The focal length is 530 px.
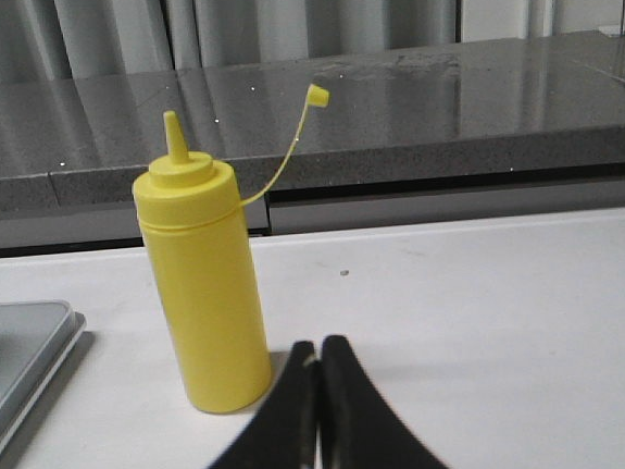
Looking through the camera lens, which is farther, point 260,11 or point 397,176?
point 260,11

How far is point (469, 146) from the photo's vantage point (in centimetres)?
55.0

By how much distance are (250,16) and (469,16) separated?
45.2 centimetres

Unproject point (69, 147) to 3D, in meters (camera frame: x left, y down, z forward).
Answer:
(0.297, -0.106, 0.662)

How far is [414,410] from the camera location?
360 millimetres

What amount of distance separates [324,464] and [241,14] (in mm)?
1148

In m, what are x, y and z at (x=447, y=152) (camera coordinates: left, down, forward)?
(-0.140, -0.085, 0.555)

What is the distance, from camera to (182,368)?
36.9cm

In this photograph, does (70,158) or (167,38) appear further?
(167,38)

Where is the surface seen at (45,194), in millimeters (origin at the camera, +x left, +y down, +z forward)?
(289, -44, 587)

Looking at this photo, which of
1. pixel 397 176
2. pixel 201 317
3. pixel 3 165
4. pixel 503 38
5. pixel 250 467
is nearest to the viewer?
pixel 250 467

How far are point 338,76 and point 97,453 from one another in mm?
712

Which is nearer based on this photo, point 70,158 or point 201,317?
point 201,317

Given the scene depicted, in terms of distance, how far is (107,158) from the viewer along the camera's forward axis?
0.612 m

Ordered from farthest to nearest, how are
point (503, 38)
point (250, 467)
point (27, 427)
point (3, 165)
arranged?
1. point (503, 38)
2. point (3, 165)
3. point (27, 427)
4. point (250, 467)

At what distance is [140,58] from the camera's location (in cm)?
112.1

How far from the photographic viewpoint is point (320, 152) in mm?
563

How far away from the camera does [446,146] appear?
551 millimetres

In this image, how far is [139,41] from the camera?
3.624ft

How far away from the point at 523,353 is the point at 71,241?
504mm

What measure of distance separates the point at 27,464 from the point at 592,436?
1.166ft

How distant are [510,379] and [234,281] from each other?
0.672ft

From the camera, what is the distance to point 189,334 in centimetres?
34.4
